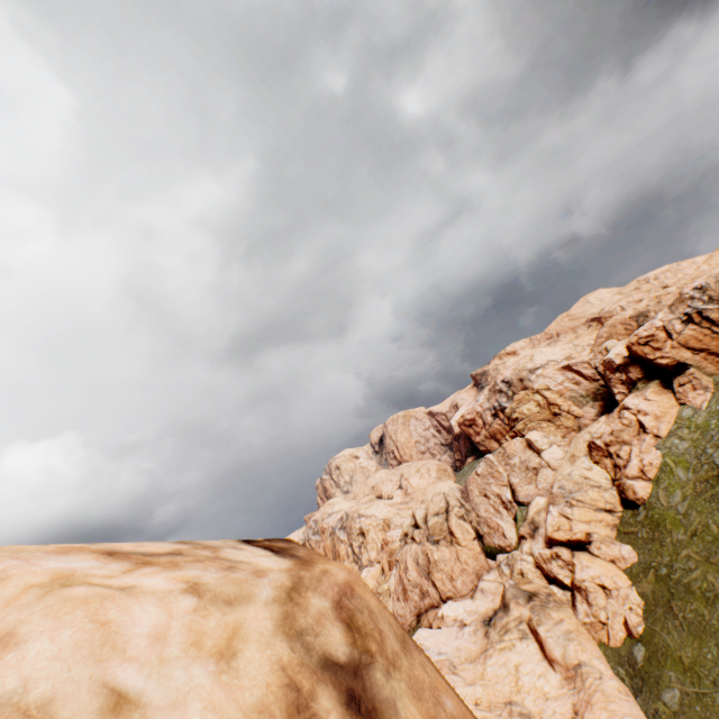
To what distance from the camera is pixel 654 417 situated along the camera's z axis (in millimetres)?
28062

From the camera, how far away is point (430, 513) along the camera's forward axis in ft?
125

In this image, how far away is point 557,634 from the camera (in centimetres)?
2231

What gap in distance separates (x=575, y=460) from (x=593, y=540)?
858 centimetres

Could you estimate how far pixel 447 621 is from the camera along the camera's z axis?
2991 cm

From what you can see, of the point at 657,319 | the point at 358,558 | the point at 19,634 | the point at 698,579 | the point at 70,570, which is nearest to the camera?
the point at 19,634

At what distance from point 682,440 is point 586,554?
34.6 ft

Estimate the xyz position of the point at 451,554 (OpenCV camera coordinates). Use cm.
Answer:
(890, 1894, 3494)

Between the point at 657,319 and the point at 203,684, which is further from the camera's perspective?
the point at 657,319

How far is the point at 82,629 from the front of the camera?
42.8 inches

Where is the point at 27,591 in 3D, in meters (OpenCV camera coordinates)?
(-1.10, 0.77, 1.20)

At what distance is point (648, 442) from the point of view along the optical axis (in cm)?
2764

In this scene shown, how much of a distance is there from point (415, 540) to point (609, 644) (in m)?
19.5

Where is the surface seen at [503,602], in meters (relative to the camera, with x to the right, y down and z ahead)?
(10.80, 18.20, 26.91)

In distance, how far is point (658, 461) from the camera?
2584 centimetres

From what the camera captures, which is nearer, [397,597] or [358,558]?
[397,597]

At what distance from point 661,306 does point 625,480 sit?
17674 mm

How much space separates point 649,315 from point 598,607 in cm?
2610

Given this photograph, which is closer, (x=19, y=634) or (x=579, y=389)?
(x=19, y=634)

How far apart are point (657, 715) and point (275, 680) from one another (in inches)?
1065

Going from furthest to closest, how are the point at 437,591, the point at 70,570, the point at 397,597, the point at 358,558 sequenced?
the point at 358,558
the point at 397,597
the point at 437,591
the point at 70,570

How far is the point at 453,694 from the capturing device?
1599 millimetres

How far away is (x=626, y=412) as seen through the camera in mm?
29984
